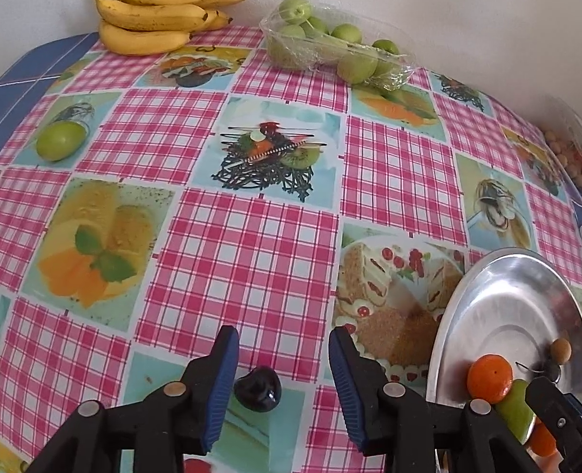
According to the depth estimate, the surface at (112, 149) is 231 mm from the camera.
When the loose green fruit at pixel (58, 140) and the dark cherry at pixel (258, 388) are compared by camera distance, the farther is the loose green fruit.
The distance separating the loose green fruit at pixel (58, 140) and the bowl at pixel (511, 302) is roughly 436 mm.
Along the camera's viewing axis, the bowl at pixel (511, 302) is 205 mm out.
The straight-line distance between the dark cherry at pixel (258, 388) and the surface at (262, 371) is 10 mm.
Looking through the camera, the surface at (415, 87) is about 337 mm away.
